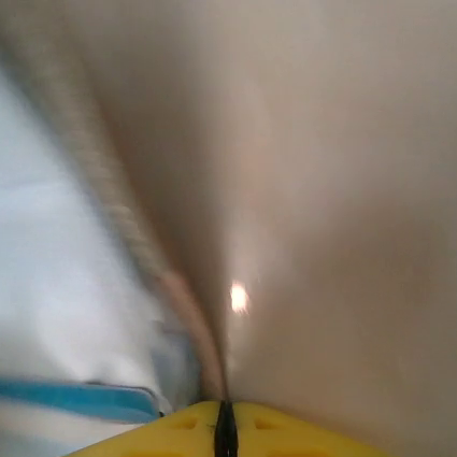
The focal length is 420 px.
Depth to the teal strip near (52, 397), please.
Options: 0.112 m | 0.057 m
0.112 m
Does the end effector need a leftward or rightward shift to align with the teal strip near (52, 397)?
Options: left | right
left
